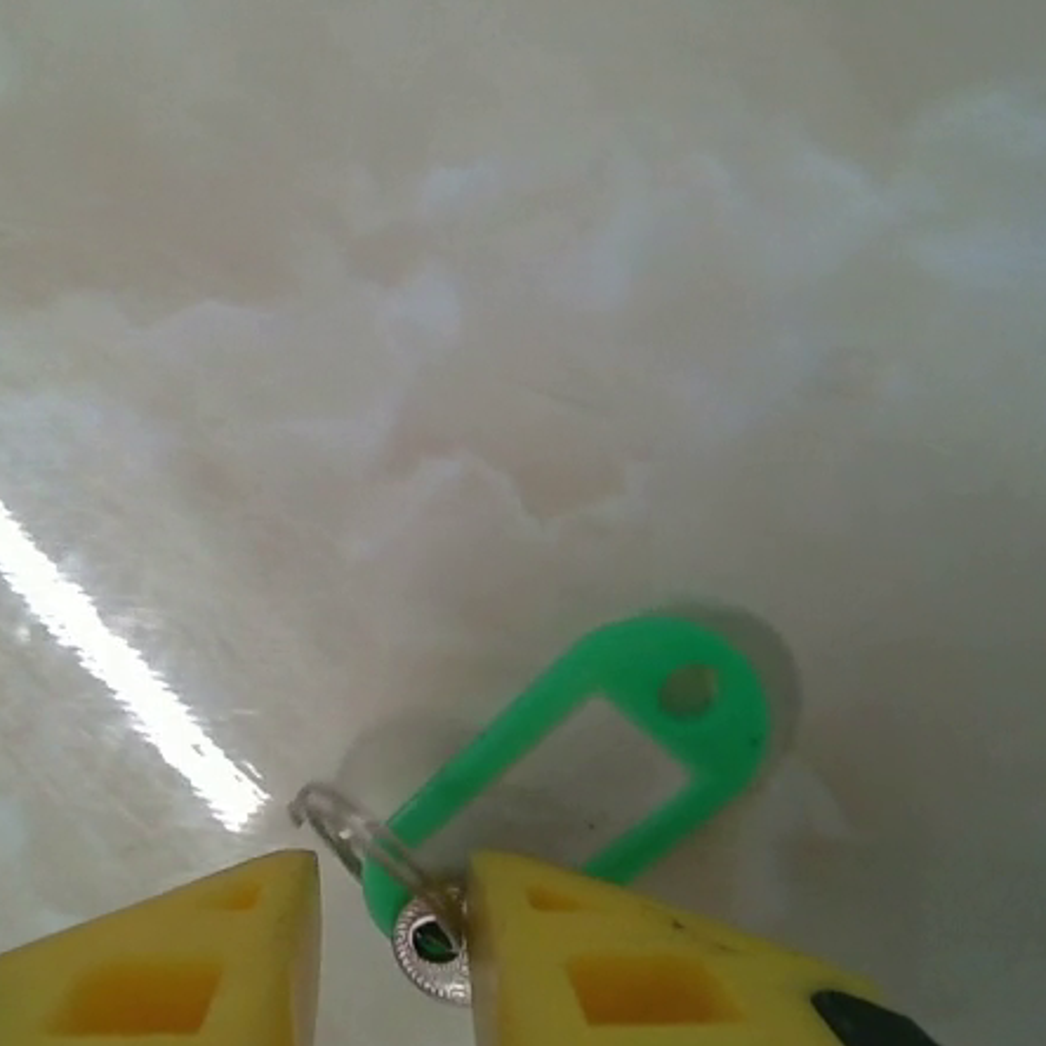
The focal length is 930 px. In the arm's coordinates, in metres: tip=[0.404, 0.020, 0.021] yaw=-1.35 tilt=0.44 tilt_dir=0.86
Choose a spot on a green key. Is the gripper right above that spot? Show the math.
Green key: at (601, 750)
Going straight down, the gripper lands at: (416, 860)
Error right in the picture ≈ 0.020 m
Error up in the picture ≈ 0.014 m
Picture right, in the arm's axes = (cos(yaw), sin(yaw)) = (cos(-1.35), sin(-1.35)) = (0.219, -0.976)
Picture up, in the arm's axes = (-sin(yaw), cos(yaw)) = (0.976, 0.219)
Move = error right × picture right + error up × picture up = 0.020 × (0.219, -0.976) + 0.014 × (0.976, 0.219) = (0.018, -0.016) m
Goal = tip + move = (0.404, 0.020) + (0.018, -0.016) = (0.422, 0.004) m
Distance to move = √(0.018² + (-0.016)²) = 0.024 m
Lined up (within 0.02 m)? 0.024 ≥ 0.02, so no
